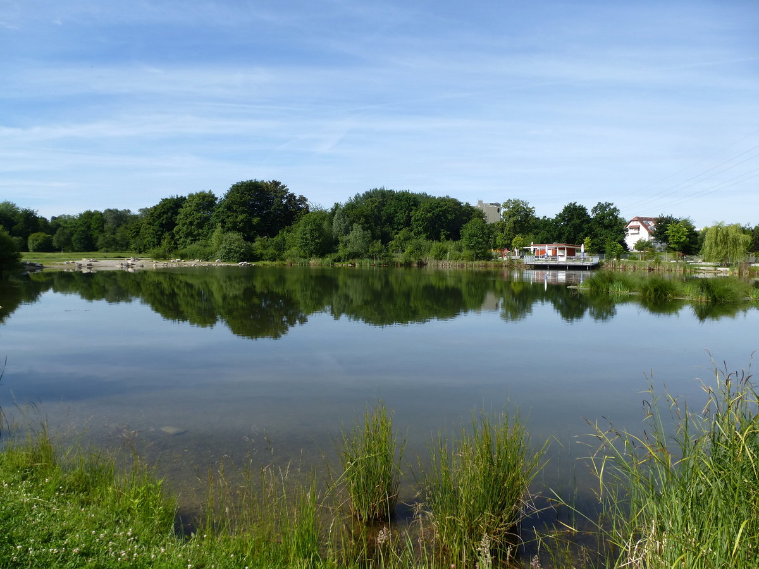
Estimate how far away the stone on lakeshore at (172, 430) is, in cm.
636.3
